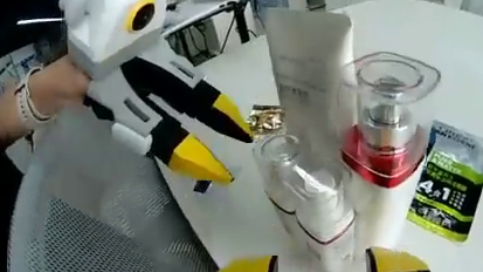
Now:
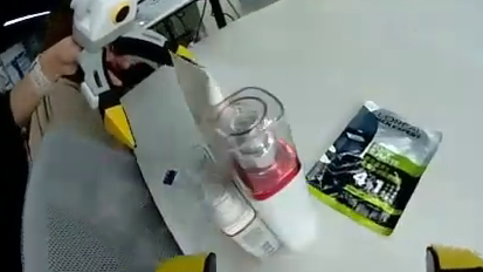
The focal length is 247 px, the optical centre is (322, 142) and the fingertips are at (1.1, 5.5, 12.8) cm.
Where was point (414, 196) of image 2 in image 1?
[480, 203]
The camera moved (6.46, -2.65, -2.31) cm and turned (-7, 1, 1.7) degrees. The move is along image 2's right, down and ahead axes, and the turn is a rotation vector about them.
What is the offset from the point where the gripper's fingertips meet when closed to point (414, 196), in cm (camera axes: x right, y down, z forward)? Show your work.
Same point in image 1: (480, 203)
Lens distortion: too large to triangulate
Depth by eye ≈ 24.9 cm
Right of the camera ≈ 9.9 cm
Down from the camera ≈ 5.9 cm
Offset = (right, down, depth) - fingertips = (9.9, 5.9, 24.9) - (1.1, 5.5, 12.8) = (8.8, 0.4, 12.1) cm
Would the fingertips close on that exact spot? no
